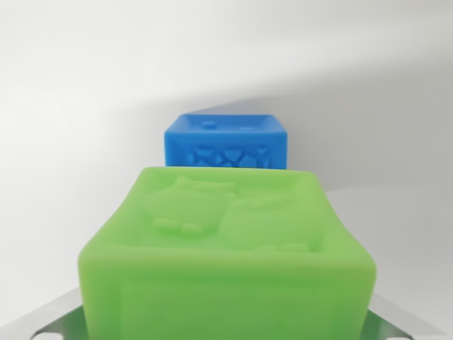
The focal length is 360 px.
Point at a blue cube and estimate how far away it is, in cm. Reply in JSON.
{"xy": [233, 141], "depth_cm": 15.3}
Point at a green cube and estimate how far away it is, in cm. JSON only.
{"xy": [170, 273], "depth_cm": 7.1}
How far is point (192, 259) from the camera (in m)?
0.071
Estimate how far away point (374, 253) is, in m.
0.223
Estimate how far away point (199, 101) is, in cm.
19.6
